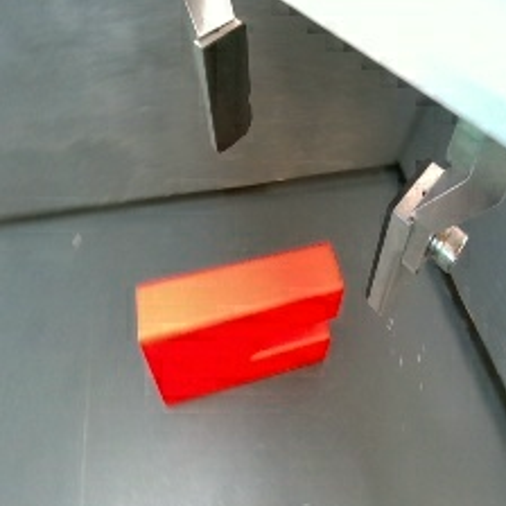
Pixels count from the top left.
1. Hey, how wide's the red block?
6.3 cm
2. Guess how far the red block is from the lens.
17.2 cm
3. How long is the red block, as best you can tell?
9.9 cm
